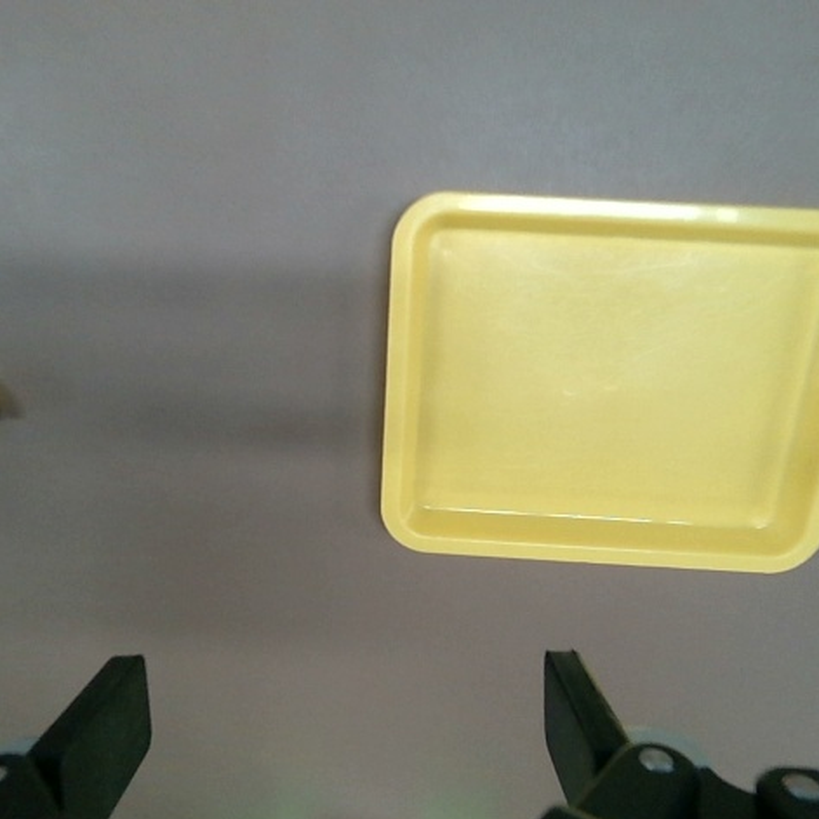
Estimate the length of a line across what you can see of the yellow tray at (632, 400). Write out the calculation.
Physical size ~ 26.3 cm
Opposite edges: (627, 564), (646, 203)
Size in pixels = sqrt((646 - 627)**2 + (564 - 203)**2) = 361 px
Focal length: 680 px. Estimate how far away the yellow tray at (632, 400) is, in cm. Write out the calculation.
Depth = focal length * physical size / size in pixels = 680 * 26.3 / 361 = 49.5 cm
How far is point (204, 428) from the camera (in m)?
0.53
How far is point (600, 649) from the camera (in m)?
0.57
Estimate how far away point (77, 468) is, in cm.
54.2
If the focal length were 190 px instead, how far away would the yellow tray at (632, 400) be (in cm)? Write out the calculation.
Depth = focal length * physical size / size in pixels = 190 * 26.3 / 361 = 13.8 cm
